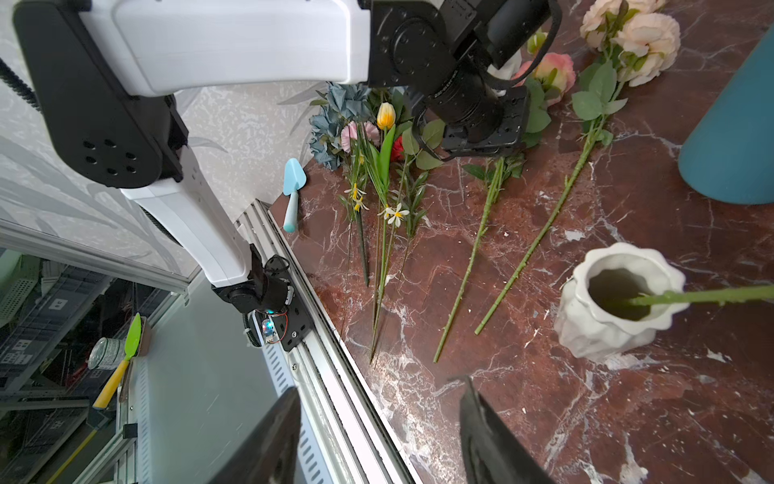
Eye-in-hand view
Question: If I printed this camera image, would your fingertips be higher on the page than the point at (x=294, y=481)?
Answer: yes

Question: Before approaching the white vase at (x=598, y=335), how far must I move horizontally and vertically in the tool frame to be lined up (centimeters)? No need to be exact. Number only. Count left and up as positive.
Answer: (-15, -4)

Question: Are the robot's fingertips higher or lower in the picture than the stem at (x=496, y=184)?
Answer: lower

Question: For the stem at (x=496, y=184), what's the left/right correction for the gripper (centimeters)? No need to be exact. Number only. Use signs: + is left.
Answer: -17

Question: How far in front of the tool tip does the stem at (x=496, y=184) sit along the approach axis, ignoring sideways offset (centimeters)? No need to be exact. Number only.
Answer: 34

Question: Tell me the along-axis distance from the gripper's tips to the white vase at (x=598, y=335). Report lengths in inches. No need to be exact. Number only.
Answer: 3

